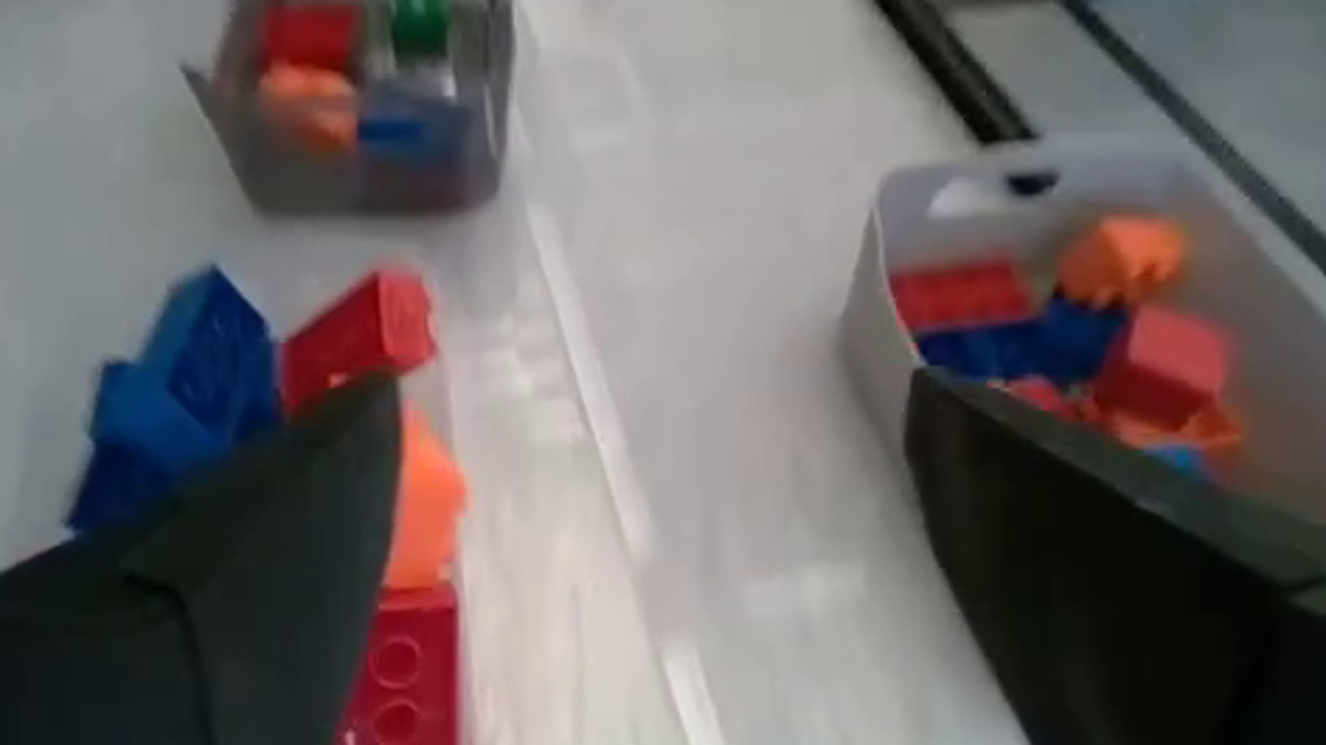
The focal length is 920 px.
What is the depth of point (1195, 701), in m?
0.064
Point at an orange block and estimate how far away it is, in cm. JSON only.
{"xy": [431, 487], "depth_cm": 24.7}
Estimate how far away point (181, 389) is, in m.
0.282
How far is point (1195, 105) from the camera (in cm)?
183.9
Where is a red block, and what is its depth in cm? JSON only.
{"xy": [369, 335], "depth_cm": 30.0}
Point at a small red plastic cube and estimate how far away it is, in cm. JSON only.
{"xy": [400, 726], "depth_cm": 23.3}
